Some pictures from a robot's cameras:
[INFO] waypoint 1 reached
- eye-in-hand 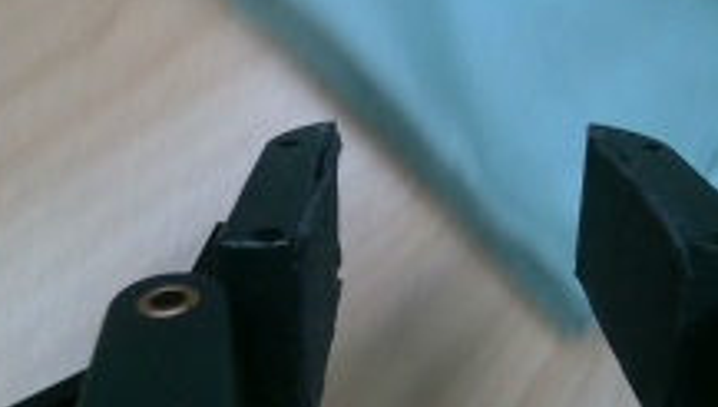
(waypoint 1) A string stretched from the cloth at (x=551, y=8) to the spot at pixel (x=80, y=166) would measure 10.6 cm.
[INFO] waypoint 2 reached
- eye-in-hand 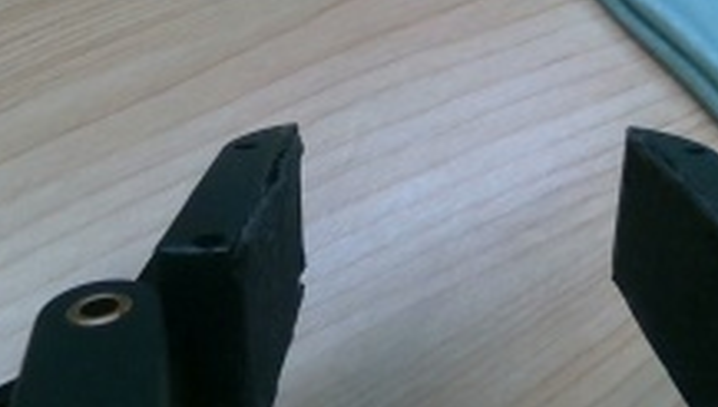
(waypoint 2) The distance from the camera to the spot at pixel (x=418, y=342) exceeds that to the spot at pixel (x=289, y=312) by 4.2 cm.
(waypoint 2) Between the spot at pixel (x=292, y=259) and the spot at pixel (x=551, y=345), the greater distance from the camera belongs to the spot at pixel (x=551, y=345).
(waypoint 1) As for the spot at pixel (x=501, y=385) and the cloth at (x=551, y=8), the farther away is the cloth at (x=551, y=8).
